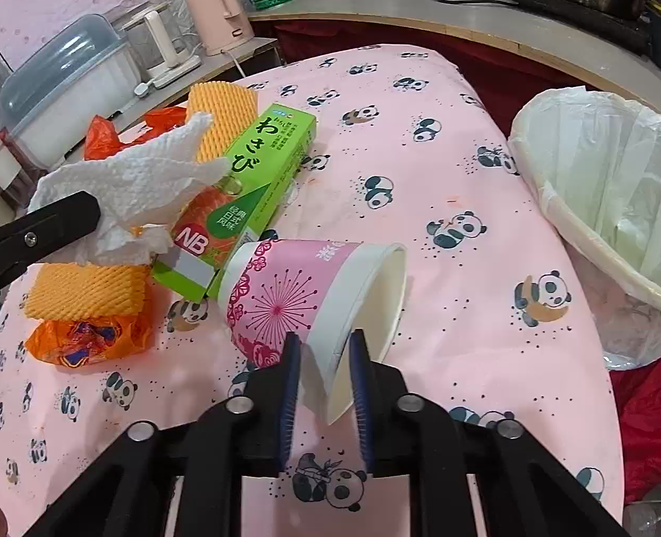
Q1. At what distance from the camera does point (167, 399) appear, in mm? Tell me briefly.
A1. The distance from the camera to point (167, 399) is 171 mm.

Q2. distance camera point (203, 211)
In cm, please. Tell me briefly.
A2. Point (203, 211) lies at roughly 19.5 cm from the camera.

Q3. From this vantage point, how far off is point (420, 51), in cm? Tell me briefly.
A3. From the lens, point (420, 51) is about 34.7 cm away.

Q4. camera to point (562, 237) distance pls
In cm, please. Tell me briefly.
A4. Point (562, 237) sits 16.5 cm from the camera.

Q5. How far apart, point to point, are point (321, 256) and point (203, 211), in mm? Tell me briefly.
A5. The 3D distance between point (321, 256) and point (203, 211) comes to 94 mm.

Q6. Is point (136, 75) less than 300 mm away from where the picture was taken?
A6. No.

